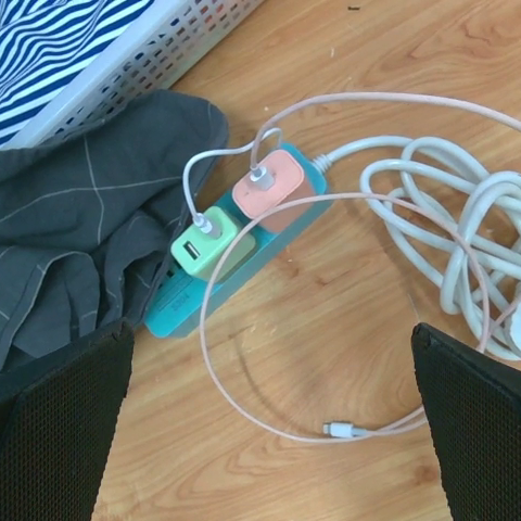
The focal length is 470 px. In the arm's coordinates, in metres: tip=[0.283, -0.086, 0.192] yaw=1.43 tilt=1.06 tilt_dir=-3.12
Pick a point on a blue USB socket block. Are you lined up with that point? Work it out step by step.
Blue USB socket block: pixel (173, 319)
Spot straight below the gripper: (344, 336)
Gap right in the picture ≈ -0.113 m
Gap up in the picture ≈ 0.009 m
Picture right, in the arm's axes = (cos(yaw), sin(yaw)) = (cos(1.43), sin(1.43)) = (0.140, 0.990)
Picture up, in the arm's axes = (-sin(yaw), cos(yaw)) = (-0.990, 0.140)
Move = gap right × picture right + gap up × picture up = -0.113 × (0.140, 0.990) + 0.009 × (-0.990, 0.140) = (-0.025, -0.111) m
Goal = tip + move = (0.283, -0.086) + (-0.025, -0.111) = (0.258, -0.197) m
Length of the move = √((-0.025)² + (-0.111)²) = 0.114 m
Lined up (within 0.02 m)? 0.114 ≥ 0.02, so no
